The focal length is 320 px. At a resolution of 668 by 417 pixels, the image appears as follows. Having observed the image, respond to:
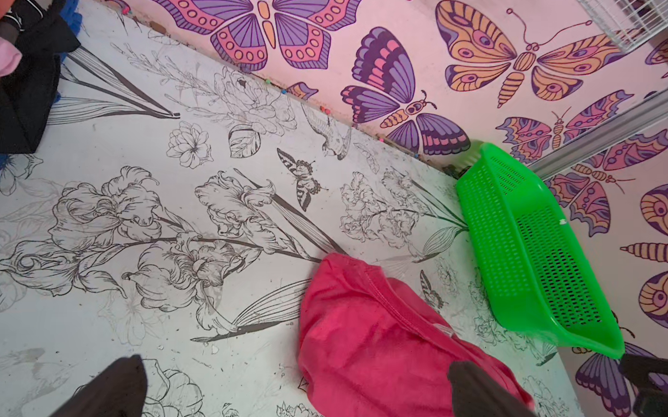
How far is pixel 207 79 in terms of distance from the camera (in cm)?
42.7

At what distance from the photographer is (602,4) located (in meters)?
0.506

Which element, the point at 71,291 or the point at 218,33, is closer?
the point at 71,291

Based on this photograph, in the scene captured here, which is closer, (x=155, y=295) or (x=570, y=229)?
(x=155, y=295)

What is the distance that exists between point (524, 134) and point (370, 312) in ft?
1.869

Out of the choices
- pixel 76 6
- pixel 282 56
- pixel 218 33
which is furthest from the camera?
pixel 282 56

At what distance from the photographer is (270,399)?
304mm

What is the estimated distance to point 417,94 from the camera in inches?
23.57

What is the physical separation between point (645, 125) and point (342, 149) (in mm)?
605

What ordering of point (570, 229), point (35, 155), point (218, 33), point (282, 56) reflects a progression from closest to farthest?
point (35, 155), point (218, 33), point (282, 56), point (570, 229)

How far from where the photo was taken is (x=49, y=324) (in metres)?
0.222

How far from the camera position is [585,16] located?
0.518 m

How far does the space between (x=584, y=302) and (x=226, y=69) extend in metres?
0.764

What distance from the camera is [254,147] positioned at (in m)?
0.428

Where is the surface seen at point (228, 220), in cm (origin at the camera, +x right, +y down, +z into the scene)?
(-12.3, 1.2, 35.7)

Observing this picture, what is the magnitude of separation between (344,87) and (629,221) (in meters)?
0.602

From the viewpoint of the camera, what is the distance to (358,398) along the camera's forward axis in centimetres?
29.1

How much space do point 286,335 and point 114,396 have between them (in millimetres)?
275

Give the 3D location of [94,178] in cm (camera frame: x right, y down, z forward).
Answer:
(-23.2, -2.7, 28.4)

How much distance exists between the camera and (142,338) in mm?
257

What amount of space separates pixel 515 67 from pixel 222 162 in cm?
51.3

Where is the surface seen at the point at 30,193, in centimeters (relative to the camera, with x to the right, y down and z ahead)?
(-26.1, -1.2, 24.7)

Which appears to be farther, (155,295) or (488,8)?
(488,8)
